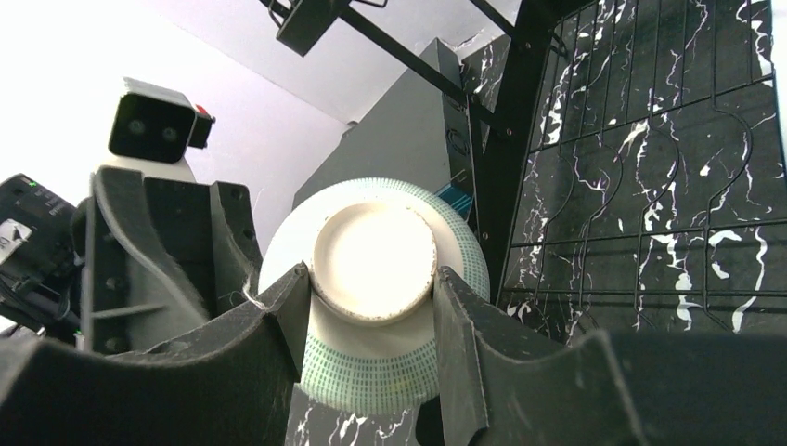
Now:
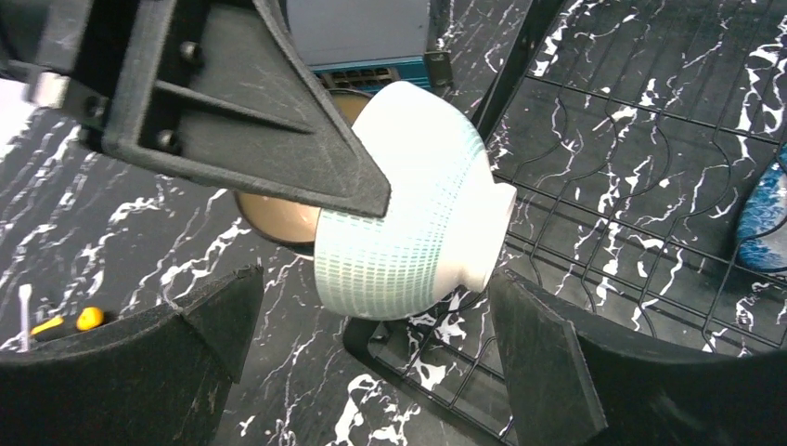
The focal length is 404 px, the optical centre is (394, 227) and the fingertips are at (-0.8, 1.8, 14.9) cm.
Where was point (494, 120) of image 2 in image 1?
[509, 201]
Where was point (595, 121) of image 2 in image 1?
[613, 152]
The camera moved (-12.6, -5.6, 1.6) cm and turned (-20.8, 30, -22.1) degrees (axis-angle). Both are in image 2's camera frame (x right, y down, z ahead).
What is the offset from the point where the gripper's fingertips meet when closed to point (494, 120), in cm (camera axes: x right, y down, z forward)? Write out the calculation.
Same point in image 1: (509, 201)
Lens distortion: small
Without the rotation = (509, 201) rotated by (20.8, -30, 22.1) degrees = (328, 53)
Disparity in x = 328 − 494 = -166 px
Pixels from centre = 328 − 394 = -66 px
Depth = (focal length × move right − pixels from centre × move ahead) / disparity = (404 × (-12.6) − (-66) × 1.6) / (-166) = (-5090.4 − (-105.6)) / (-166) = -4984.8 / (-166) = 30.0 cm
Right of the camera = (x − centre x) × depth / focal length = (494 − 394) × 30.0 / 404 = 7.4 cm
Down from the camera = (y − centre y) × depth / focal length = (120 − 227) × 30.0 / 404 = -7.9 cm
Offset = (right, down, depth) − fingertips = (7.4, -7.9, 30.0) − (-0.8, 1.8, 14.9) = (8.2, -9.7, 15.1) cm
Between the fingers? no
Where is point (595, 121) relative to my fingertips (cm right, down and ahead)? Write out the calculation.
Same point in image 1: (613, 152)
Lens distortion: small
Without the rotation = (613, 152) rotated by (20.8, -30, 22.1) degrees = (434, 56)
Disparity in x = 434 − 595 = -161 px
Pixels from centre = 434 − 394 = 40 px
Depth = (focal length × move right − pixels from centre × move ahead) / disparity = (404 × (-12.6) − 40 × 1.6) / (-161) = (-5090.4 − 64) / (-161) = -5154.4 / (-161) = 32.0 cm
Right of the camera ≈ 16.1 cm
Down from the camera ≈ -8.5 cm
Offset = (right, down, depth) − fingertips = (16.1, -8.5, 32.0) − (-0.8, 1.8, 14.9) = (16.9, -10.3, 17.1) cm
Between the fingers? no
